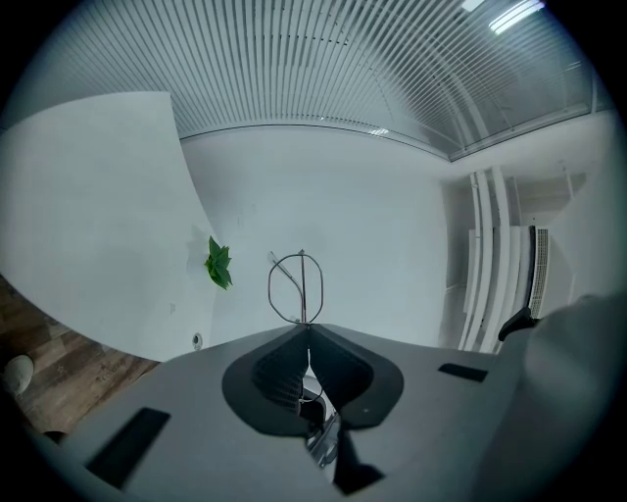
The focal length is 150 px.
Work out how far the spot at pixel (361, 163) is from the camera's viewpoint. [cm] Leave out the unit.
61.7
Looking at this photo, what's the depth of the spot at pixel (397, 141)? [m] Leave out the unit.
0.622
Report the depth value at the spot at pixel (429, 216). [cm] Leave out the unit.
66.6
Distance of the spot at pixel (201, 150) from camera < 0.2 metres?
no
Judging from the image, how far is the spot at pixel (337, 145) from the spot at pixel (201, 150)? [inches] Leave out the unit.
24.7
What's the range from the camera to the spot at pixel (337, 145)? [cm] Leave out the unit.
59.5
